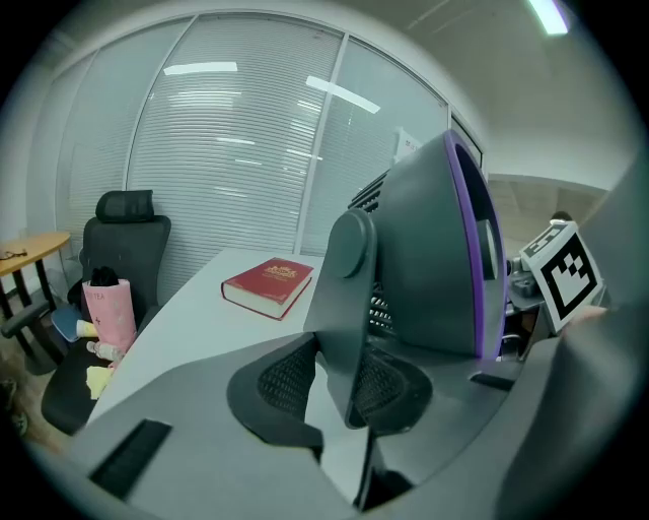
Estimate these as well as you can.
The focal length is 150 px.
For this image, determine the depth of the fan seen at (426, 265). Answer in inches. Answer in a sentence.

In camera coordinates, the fan seen at (426, 265) has a depth of 2.5 inches.

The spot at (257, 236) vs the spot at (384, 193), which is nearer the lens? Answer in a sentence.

The nearer to the camera, of the spot at (257, 236) and the spot at (384, 193), is the spot at (384, 193).

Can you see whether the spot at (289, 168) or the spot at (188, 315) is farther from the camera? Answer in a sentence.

Ranking the spot at (289, 168) and the spot at (188, 315) by depth, the farther comes out as the spot at (289, 168).

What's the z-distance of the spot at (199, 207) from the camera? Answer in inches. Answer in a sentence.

From the lens, the spot at (199, 207) is about 25.1 inches away.

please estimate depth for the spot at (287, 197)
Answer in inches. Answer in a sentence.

Looking through the camera, the spot at (287, 197) is about 30.4 inches away.

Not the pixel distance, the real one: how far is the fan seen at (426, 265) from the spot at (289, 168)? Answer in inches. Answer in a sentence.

The distance from the fan seen at (426, 265) to the spot at (289, 168) is 33.5 inches.

